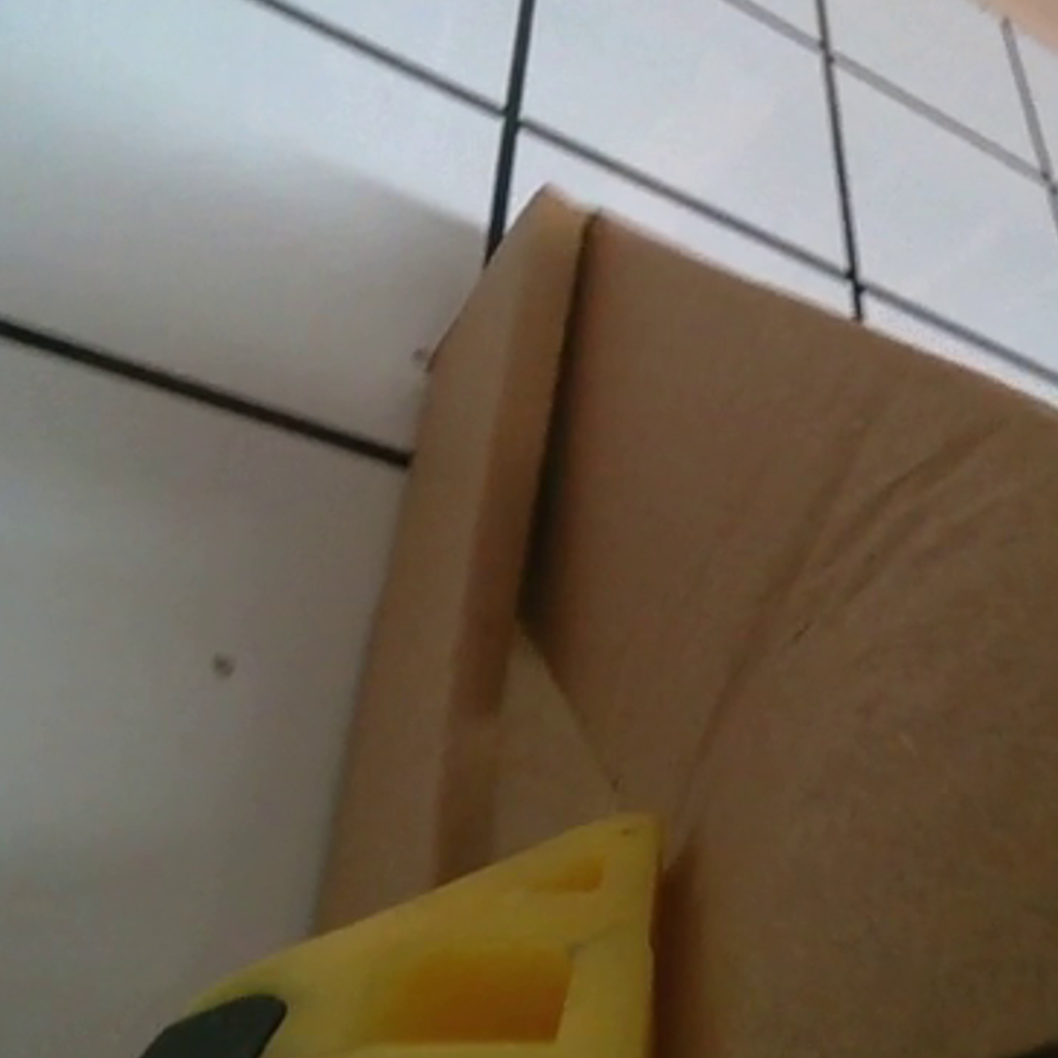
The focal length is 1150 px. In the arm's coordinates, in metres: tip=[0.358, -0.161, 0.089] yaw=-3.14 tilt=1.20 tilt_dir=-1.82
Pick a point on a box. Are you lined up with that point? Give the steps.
Box: pixel (1033, 751)
Where the gripper would land if lowered straight down: (342, 1047)
Gap right in the image ≈ -0.010 m (measured in the arm's xy plane; from this camera angle, the point appears right of the landing spot)
Gap up in the image ≈ -0.008 m (measured in the arm's xy plane; from this camera angle, the point appears above the landing spot)
Image right, in the arm's axes = (cos(yaw), sin(yaw)) = (cos(-3.14), sin(-3.14)) = (-1.000, -0.002)
Image up, in the arm's axes = (-sin(yaw), cos(yaw)) = (0.002, -1.000)
Move = gap right · image right + gap up · image up = -0.010 · (-1.000, -0.002) + (-0.008) · (0.002, -1.000) = (0.010, 0.008) m
Goal = tip + move = (0.358, -0.161) + (0.010, 0.008) = (0.368, -0.153) m
Length of the move = √(0.010² + 0.008²) = 0.013 m
Lined up (within 0.02 m)? 0.013 < 0.02, so yes
